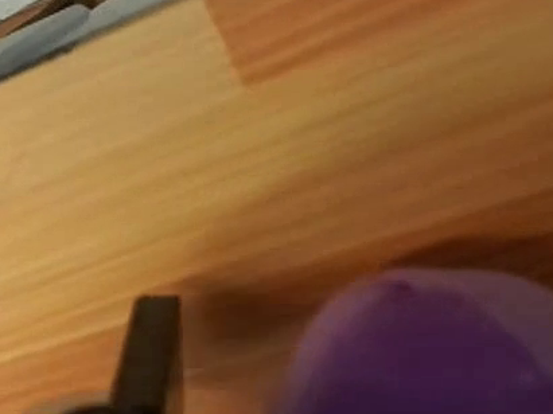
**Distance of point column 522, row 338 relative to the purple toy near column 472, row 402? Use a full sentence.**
The 3D distance between the purple toy near column 472, row 402 and point column 522, row 338 comes to 1.1 centimeters.

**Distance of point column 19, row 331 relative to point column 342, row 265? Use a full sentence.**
The 3D distance between point column 342, row 265 and point column 19, row 331 comes to 6.2 centimeters.

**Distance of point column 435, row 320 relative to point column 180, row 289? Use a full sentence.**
The 3D distance between point column 180, row 289 and point column 435, row 320 comes to 5.2 centimeters.

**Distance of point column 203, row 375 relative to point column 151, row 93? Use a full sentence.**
The 3D distance between point column 151, row 93 and point column 203, row 375 comes to 5.2 centimeters.

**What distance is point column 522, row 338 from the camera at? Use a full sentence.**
In camera coordinates, point column 522, row 338 has a depth of 12.7 centimeters.

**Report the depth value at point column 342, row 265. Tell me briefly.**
The depth of point column 342, row 265 is 15.9 centimeters.

